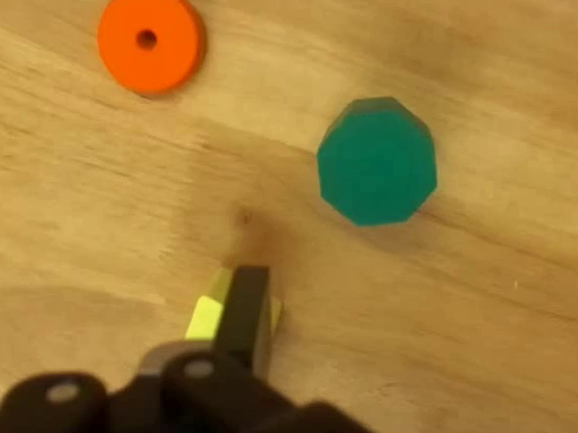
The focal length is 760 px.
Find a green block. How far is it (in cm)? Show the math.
Pixel: (374, 152)
Edge pixels: (338, 210), (417, 117)
Apparent span = sqrt((417 - 338)**2 + (210 - 117)**2) = 122 px
Physical span ~ 3.8 cm
Depth = focal length * physical span / apparent span = 760 * 3.8 / 122 = 23.7 cm
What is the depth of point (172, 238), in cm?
29.1
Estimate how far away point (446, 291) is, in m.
0.288
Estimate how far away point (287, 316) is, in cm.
29.5
